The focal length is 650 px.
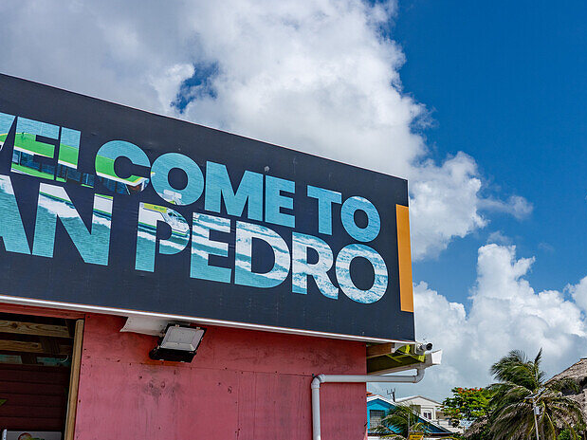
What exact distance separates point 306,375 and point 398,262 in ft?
7.26

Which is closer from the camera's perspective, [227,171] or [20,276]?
[20,276]

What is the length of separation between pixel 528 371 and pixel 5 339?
148 ft

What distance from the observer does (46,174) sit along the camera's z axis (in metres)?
7.33

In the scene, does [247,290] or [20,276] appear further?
[247,290]

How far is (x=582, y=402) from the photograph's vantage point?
5276 centimetres

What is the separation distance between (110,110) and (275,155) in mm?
2283

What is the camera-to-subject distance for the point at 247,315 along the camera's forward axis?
810cm

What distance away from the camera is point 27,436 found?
961 centimetres

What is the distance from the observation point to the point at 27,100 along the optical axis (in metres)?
7.51

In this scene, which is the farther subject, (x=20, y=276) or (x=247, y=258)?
(x=247, y=258)

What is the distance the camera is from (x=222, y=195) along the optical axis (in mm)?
8467

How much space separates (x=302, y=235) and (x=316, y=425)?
2.55m

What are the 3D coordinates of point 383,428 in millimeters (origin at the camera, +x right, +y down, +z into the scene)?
(8535, 19694, 60207)

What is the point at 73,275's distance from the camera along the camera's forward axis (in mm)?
7162

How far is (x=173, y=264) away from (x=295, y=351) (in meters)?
2.18

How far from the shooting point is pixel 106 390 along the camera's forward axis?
741 centimetres

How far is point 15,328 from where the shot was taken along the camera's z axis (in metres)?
8.16

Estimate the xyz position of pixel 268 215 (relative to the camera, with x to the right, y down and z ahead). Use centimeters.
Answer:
(-33, -5, 873)

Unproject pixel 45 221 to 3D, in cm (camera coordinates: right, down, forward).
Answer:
(-269, 2, 715)

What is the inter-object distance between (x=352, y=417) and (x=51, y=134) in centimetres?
538
